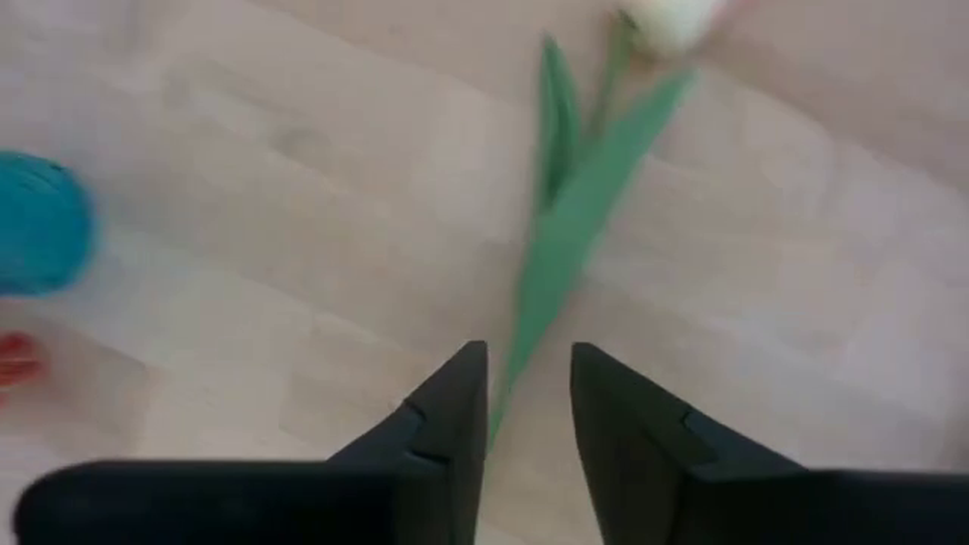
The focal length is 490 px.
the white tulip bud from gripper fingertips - 11.7 cm
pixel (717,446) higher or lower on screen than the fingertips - Lower
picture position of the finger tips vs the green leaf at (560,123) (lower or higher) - Lower
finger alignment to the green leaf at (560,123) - Right: 1.4 cm; up: 4.6 cm
